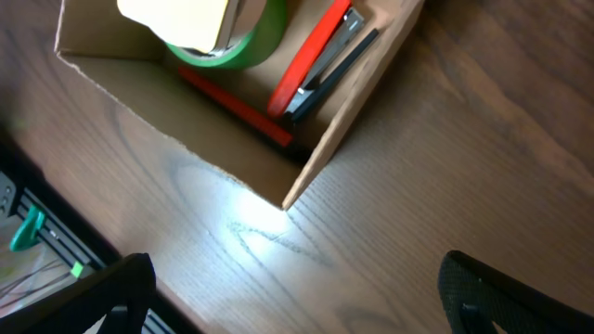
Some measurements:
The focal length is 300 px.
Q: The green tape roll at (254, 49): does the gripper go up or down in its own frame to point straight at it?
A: Up.
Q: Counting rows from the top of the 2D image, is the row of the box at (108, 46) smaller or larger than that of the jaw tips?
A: Smaller.
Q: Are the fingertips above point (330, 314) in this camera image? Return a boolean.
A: True.
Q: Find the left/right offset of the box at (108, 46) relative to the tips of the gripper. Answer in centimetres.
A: 14.4 cm left.
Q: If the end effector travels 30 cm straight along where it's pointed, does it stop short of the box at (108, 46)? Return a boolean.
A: False
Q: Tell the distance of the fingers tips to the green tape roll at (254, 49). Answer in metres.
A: Roughly 0.178 m.
